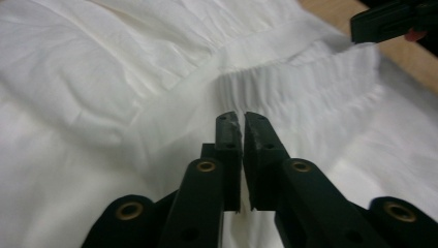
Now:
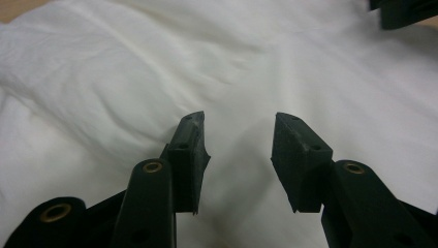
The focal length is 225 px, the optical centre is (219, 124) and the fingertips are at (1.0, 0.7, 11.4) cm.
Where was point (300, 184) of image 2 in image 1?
[254, 183]
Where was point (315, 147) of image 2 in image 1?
[268, 146]
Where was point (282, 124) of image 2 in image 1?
[247, 123]
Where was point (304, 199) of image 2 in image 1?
[260, 198]
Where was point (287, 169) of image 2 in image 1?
[249, 169]
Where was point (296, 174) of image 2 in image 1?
[253, 173]
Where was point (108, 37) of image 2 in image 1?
[75, 29]
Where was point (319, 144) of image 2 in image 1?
[274, 143]
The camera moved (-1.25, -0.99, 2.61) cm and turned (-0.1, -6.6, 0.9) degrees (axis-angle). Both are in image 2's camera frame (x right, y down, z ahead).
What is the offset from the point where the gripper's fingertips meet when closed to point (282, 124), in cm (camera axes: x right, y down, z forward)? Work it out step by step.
Match in image 1: (247, 123)
Lens distortion: small
Without the rotation = (247, 123) rotated by (0.1, 6.6, -0.9) degrees = (274, 122)
Parallax in x = 274 - 282 = -8 px, too small to triangulate
Depth: about 10.0 cm
Right of the camera = (x - centre x) * depth / focal length = (282 - 219) * 10.0 / 225 = 2.8 cm
Down from the camera = (y - centre y) * depth / focal length = (124 - 124) * 10.0 / 225 = 0.0 cm
From the fingertips = (right, down, depth) - fingertips = (2.8, 0.0, 10.0) - (1.0, 0.7, 11.4) = (1.8, -0.7, -1.4) cm
Between the fingers? maybe
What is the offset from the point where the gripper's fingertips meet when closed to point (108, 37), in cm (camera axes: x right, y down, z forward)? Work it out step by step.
Match in image 1: (75, 29)
Lens distortion: small
Without the rotation = (75, 29) rotated by (0.1, 6.6, -0.9) degrees = (108, 36)
Parallax in y = 36 - 37 = -1 px, too small to triangulate
Depth: about 21.4 cm
Right of the camera = (x - centre x) * depth / focal length = (108 - 219) * 21.4 / 225 = -10.6 cm
Down from the camera = (y - centre y) * depth / focal length = (37 - 124) * 21.4 / 225 = -8.3 cm
From the fingertips = (right, down, depth) - fingertips = (-10.6, -8.3, 21.4) - (1.0, 0.7, 11.4) = (-11.6, -9.0, 10.0) cm
Between the fingers? no
